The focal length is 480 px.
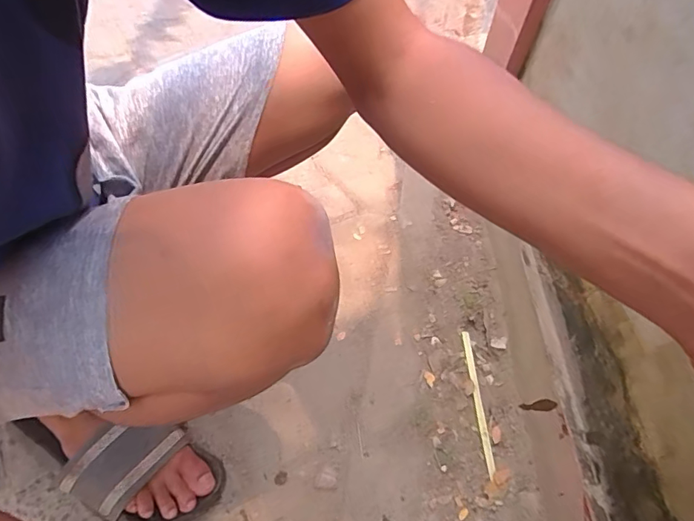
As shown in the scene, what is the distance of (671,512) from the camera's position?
39.6cm

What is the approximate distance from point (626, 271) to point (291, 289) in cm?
16.4

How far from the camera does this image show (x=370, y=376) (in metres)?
0.673

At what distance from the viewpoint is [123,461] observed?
515 mm

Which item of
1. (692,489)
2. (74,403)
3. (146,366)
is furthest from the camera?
(692,489)

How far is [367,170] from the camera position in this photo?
110.5 cm

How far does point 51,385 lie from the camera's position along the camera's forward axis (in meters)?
0.301

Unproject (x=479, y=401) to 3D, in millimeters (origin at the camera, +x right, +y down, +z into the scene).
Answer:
(184, 196, 660)

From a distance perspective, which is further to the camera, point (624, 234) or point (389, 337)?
point (389, 337)

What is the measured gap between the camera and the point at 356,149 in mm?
1143

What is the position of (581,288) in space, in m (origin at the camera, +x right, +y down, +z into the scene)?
(0.286, 0.034, 0.581)

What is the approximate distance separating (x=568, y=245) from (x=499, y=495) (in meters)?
0.460

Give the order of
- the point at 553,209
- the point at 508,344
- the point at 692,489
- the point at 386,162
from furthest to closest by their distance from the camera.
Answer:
the point at 386,162 → the point at 508,344 → the point at 692,489 → the point at 553,209

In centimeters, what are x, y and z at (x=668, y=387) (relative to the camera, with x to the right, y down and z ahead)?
(27.7, 10.9, 41.0)

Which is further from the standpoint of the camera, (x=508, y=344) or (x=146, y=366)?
(x=508, y=344)

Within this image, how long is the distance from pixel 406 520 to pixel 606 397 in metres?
0.260

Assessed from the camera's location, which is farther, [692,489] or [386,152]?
[386,152]

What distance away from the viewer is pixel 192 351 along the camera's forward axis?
268mm

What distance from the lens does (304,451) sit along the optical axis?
598 millimetres

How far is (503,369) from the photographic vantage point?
2.306ft

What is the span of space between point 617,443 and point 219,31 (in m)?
1.513

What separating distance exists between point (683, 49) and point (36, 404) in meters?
0.623

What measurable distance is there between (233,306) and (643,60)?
1.731 ft
